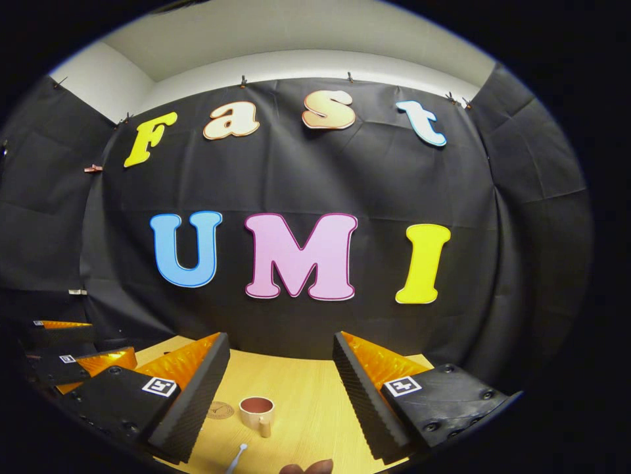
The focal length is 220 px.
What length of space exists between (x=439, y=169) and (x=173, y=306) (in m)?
1.187

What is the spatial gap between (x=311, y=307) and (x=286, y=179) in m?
0.471

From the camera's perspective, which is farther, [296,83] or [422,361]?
[296,83]

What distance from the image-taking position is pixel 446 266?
64.5 cm

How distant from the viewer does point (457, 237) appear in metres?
0.651

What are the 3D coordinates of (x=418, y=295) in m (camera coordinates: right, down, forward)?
(0.359, 0.219, 0.642)

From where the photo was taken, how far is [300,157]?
0.664 meters

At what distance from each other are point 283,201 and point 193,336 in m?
0.716

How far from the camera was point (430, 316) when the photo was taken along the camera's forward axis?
0.643 meters

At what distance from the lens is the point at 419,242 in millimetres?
646

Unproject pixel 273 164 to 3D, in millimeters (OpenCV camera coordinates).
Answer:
(-133, -272, 657)

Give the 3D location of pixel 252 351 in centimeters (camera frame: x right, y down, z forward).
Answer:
(-22.2, 50.1, 67.8)

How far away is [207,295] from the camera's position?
25.34 inches

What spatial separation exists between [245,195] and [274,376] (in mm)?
686

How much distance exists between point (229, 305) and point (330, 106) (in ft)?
3.012

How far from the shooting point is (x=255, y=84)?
2.279ft

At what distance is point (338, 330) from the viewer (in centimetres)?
65.0

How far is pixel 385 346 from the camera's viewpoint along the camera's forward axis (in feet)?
2.138

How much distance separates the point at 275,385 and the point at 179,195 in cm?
80.4
